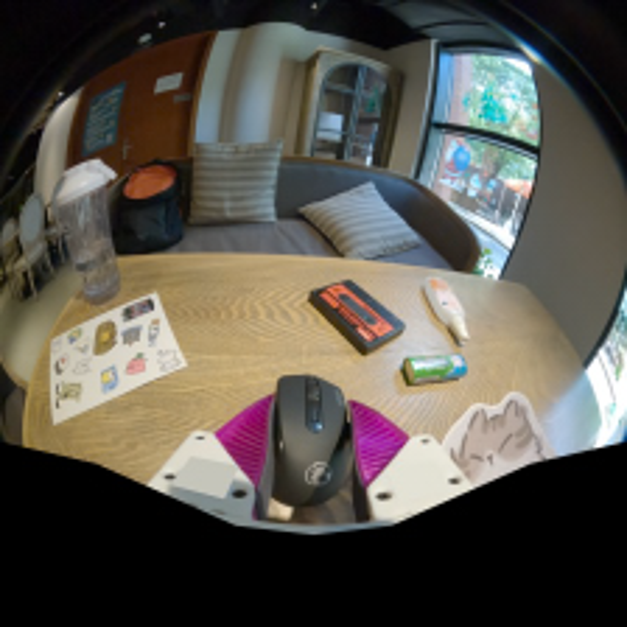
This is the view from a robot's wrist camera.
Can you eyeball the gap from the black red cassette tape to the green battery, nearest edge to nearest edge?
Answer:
~36 millimeters
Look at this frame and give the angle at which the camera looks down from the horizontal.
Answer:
~40 degrees
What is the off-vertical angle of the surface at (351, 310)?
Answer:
~88 degrees
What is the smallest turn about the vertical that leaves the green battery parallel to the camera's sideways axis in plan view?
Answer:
~1 degree
